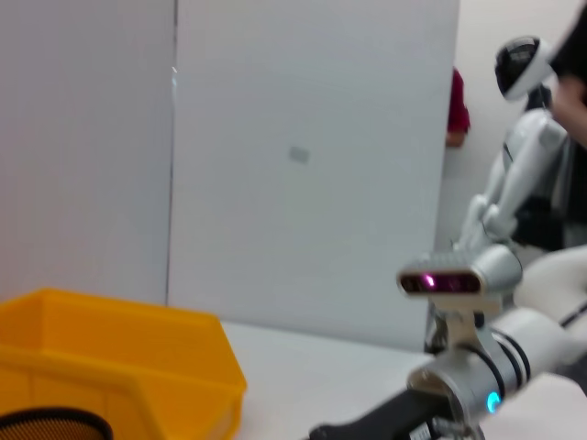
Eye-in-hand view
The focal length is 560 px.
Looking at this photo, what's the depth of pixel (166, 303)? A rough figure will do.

It's 89 centimeters away.

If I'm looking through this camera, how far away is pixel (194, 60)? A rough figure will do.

Close to 83 centimeters.

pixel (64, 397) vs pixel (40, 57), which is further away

The more distant is pixel (40, 57).

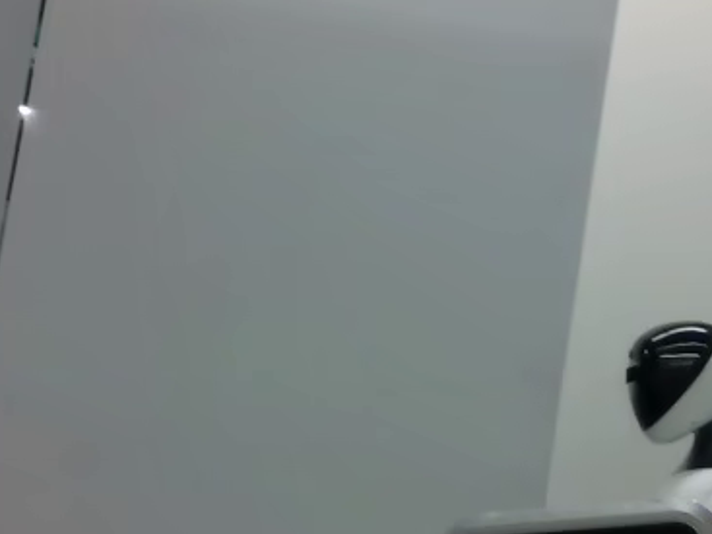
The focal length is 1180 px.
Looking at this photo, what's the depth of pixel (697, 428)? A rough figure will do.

It's 205 centimeters away.

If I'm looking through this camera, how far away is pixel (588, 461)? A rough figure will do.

Close to 277 centimeters.

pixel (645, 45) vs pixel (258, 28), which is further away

The more distant is pixel (645, 45).

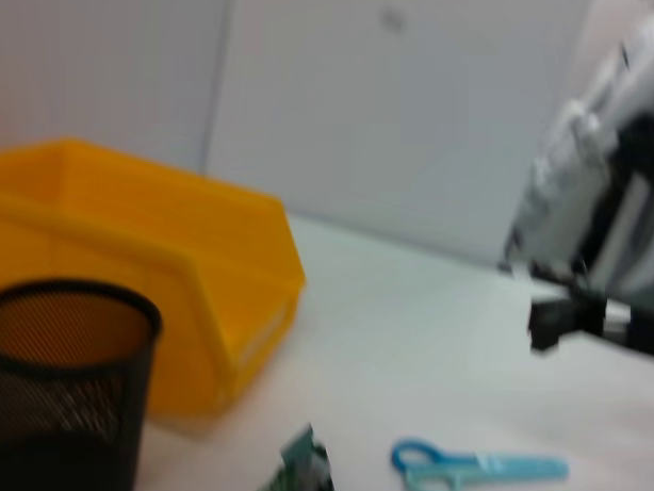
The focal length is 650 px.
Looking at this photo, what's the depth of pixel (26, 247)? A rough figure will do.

It's 39 centimeters away.

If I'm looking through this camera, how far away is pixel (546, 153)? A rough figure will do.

Close to 194 centimeters.

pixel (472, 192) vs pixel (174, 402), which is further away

The more distant is pixel (472, 192).

